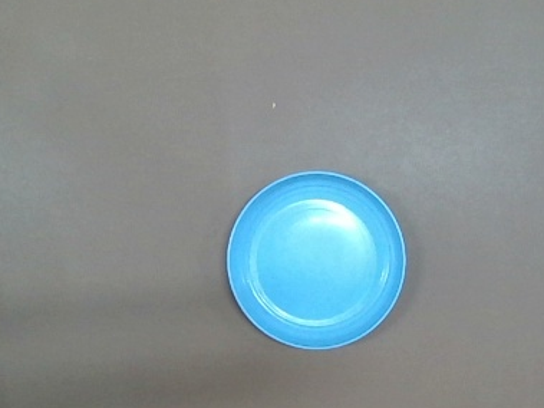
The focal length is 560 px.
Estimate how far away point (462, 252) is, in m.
0.631
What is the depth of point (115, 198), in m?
0.627
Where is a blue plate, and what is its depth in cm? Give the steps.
Location: (316, 243)
Edges: (254, 323), (379, 197)
Span in the image = sqrt((379 - 254)^2 + (323 - 197)^2) = 177 px
Actual span ≈ 19.8 cm
Depth = focal length * actual span / span in the image = 560 * 19.8 / 177 = 62.6 cm
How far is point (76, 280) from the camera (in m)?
0.638
